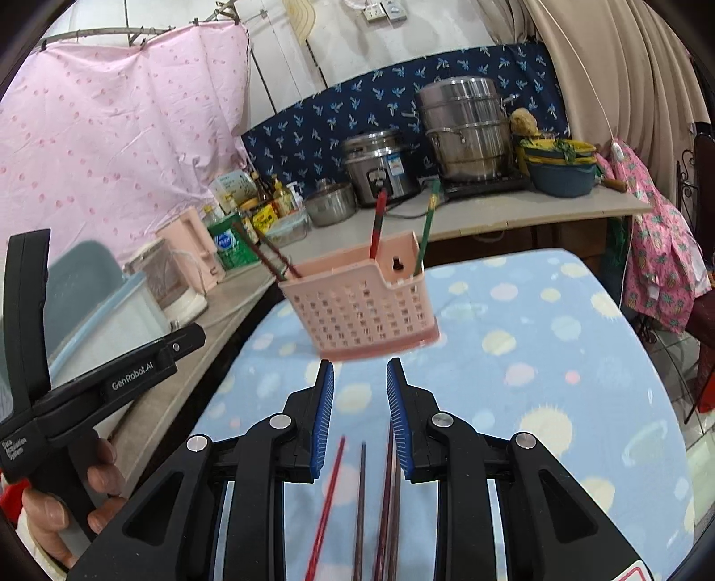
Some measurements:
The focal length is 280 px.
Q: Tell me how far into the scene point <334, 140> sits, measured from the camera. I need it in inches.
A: 41.3
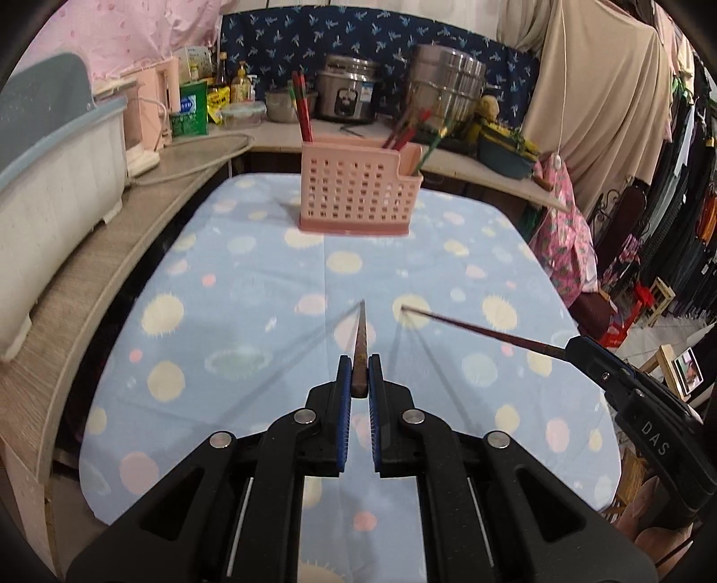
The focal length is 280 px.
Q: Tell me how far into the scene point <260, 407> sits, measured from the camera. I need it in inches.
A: 9.1
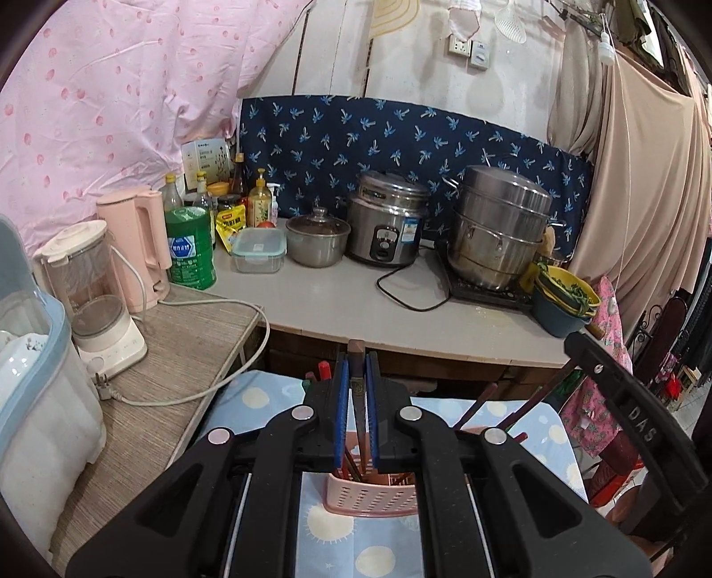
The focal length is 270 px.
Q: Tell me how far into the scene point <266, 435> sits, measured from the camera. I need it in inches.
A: 2.4
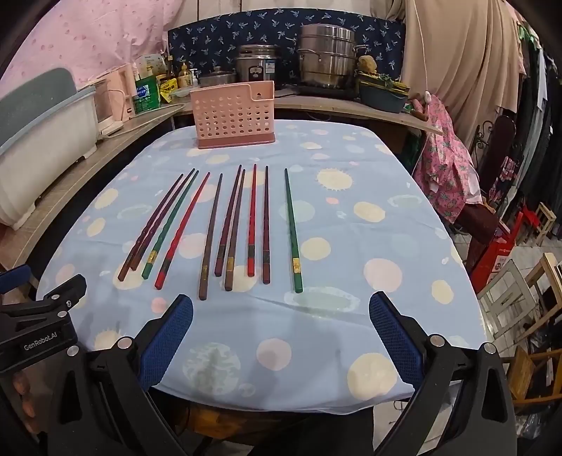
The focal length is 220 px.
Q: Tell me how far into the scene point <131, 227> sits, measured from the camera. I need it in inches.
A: 10.9
